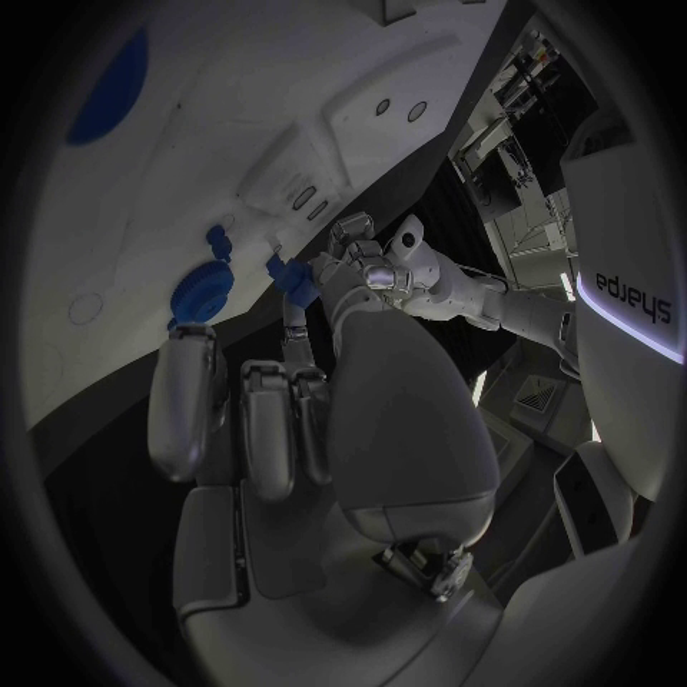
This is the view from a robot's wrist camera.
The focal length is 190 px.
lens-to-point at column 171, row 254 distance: 3.5 inches
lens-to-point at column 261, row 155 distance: 3.4 inches
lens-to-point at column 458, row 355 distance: 54.9 inches
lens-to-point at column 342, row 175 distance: 6.3 inches
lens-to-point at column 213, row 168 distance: 2.8 inches
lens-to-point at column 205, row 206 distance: 3.4 inches
